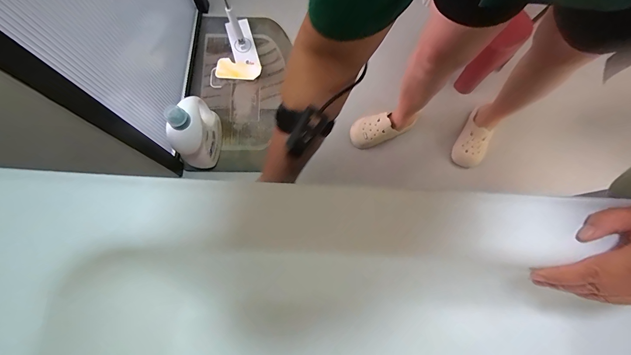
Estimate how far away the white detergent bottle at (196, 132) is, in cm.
99.5
